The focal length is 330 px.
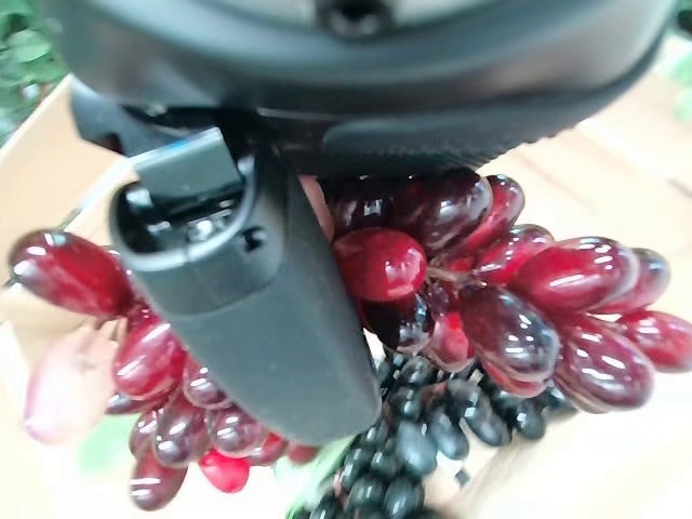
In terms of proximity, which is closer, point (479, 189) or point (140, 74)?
point (140, 74)

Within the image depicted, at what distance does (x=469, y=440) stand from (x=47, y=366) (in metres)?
0.19

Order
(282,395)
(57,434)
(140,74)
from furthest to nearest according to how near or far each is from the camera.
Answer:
1. (57,434)
2. (282,395)
3. (140,74)

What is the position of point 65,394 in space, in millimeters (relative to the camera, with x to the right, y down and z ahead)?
(-85, 38, 100)

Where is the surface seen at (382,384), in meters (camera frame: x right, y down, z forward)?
(0.025, 0.075, 0.212)

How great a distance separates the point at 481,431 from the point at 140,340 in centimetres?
16.7

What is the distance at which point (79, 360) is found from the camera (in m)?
0.10

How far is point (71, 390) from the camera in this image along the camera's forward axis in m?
0.10

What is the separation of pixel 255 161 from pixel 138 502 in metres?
0.12

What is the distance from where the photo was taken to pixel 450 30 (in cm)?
4.0

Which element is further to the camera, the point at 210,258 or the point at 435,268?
the point at 435,268

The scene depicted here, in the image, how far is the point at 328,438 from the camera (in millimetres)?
84

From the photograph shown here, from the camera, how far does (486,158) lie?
0.244 feet

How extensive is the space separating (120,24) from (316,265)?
1.64 inches

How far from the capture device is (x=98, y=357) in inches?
4.13

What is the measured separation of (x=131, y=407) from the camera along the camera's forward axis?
0.355ft

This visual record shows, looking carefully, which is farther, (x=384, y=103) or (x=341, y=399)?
(x=341, y=399)

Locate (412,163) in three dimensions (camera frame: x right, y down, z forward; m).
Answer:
(0.016, -0.024, 0.075)

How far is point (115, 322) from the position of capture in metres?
0.10

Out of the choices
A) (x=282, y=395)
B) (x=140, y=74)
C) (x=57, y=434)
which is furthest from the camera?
(x=57, y=434)

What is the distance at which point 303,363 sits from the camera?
0.07 meters

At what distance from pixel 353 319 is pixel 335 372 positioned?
0.01 m

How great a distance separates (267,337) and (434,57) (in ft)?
0.17
